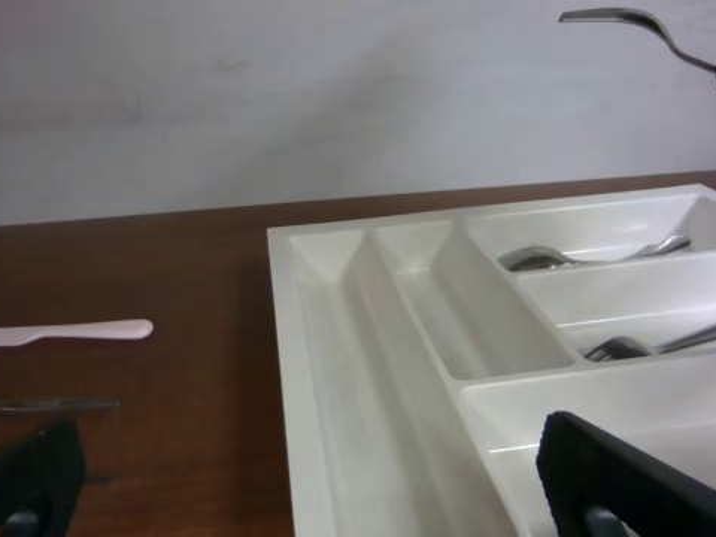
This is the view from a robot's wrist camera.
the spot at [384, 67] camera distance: 0.55 m
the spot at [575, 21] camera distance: 0.56 m
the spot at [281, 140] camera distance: 0.57 m
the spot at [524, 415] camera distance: 0.28 m
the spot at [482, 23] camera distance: 0.54 m
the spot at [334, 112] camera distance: 0.56 m
